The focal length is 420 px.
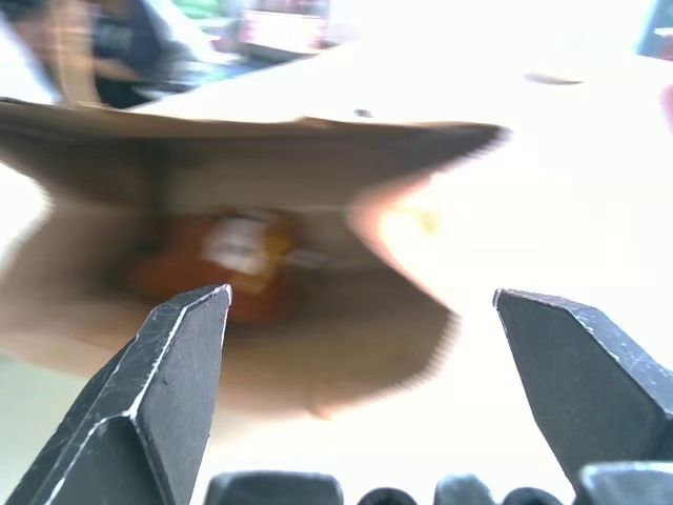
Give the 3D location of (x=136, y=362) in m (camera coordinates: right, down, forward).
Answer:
(-0.030, 0.017, 0.064)

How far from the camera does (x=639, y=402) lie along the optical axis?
2.38 inches

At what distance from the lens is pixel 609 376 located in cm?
6.6

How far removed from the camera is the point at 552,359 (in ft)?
0.265

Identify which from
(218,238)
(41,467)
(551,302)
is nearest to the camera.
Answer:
(41,467)

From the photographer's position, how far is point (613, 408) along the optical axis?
0.214 feet

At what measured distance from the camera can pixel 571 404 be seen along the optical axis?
0.075 meters

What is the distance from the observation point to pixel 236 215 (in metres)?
0.230

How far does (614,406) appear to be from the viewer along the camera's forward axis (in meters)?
0.065

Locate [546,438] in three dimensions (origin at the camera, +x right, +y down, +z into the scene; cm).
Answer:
(4.3, 3.7, 8.2)

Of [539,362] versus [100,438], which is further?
[539,362]

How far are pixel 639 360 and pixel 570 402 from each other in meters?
0.015

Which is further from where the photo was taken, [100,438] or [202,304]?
[202,304]

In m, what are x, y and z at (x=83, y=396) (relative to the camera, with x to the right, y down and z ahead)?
(-0.036, 0.021, 0.060)

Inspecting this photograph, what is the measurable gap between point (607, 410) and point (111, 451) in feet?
0.247

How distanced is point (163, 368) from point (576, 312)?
2.85 inches

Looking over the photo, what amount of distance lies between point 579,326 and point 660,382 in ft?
0.046

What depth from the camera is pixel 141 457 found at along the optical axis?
0.192 ft

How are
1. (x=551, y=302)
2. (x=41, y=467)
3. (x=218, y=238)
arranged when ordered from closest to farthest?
(x=41, y=467) < (x=551, y=302) < (x=218, y=238)

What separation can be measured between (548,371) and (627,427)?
0.78 inches

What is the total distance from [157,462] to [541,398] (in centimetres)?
7.3

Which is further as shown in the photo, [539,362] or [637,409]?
[539,362]

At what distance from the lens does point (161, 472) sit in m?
0.061
